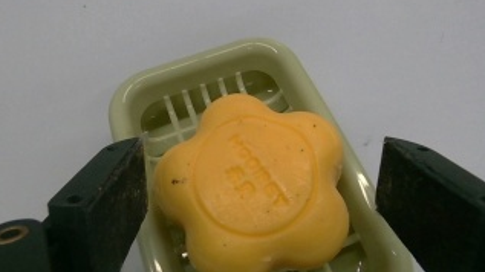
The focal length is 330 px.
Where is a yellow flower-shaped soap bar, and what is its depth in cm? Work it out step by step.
Pixel: (245, 179)
Endpoints: (166, 213), (342, 159)
Size in the image = √((342 - 166)² + (213 - 159)²) = 184 px
Real size ≈ 5.4 cm
Depth = focal length · real size / size in the image = 330 · 5.4 / 184 = 9.7 cm
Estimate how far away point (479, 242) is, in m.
0.064
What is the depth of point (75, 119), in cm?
16.9
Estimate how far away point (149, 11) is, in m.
0.198
